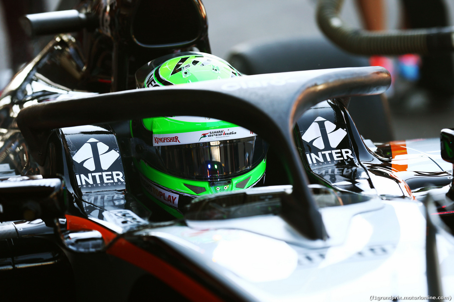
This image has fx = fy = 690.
How much is the distance from the green and black helmet near (193, 142) to the point at (277, 83)?
[a] 0.9 ft
[b] 0.5 ft
a

What distance separates the motorsport sponsor decal near (201, 136) from the camera?
[a] 17.7 ft
[b] 6.6 ft
[c] 4.0 ft
[d] 10.8 ft
c

How far is the point at (109, 159) away from the motorsport sponsor decal near (201, 136)?
[a] 1.6 ft
[b] 1.0 ft
[c] 0.6 ft
[d] 2.7 ft
c

The green and black helmet near (193, 142) is how far from the camera?
[a] 2.0 ft
[b] 4.0 ft
[c] 1.0 ft
b

I want to know how far the point at (136, 34) is from the point at (171, 178).
[a] 2.4 ft
[b] 1.3 ft
[c] 0.7 ft
[d] 0.3 ft
b

